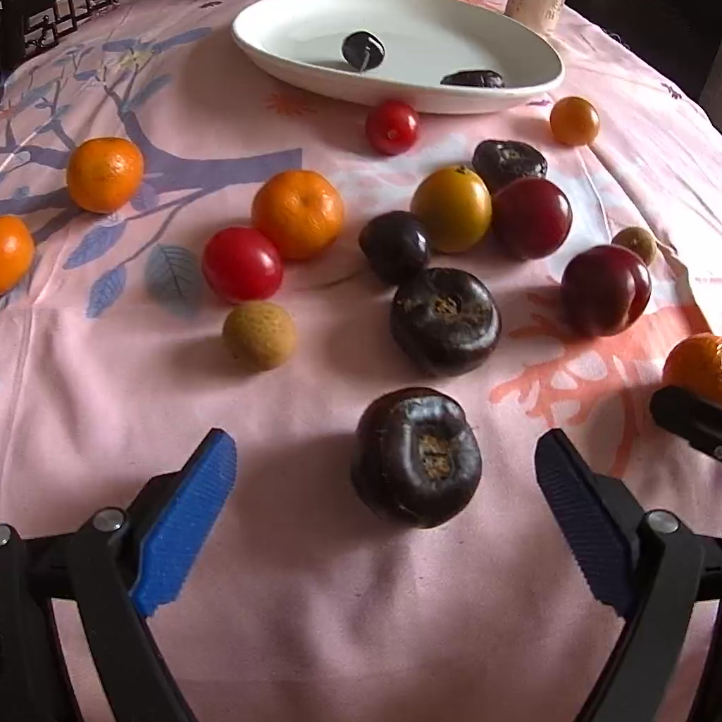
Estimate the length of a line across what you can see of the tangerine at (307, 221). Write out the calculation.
Actual size ≈ 3.7 cm
Edge pixels: (269, 180), (330, 245)
Size in pixels = √((330 - 269)² + (245 - 180)²) = 89 px
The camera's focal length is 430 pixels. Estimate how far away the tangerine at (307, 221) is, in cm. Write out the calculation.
Distance from the camera = focal length · actual size / size in pixels = 430 · 3.7 / 89 = 17.9 cm
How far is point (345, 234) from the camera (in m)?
0.193
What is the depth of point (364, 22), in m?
0.339
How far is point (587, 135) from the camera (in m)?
0.253
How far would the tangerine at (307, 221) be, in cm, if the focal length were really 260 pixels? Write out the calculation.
Distance from the camera = focal length · actual size / size in pixels = 260 · 3.7 / 89 = 10.8 cm
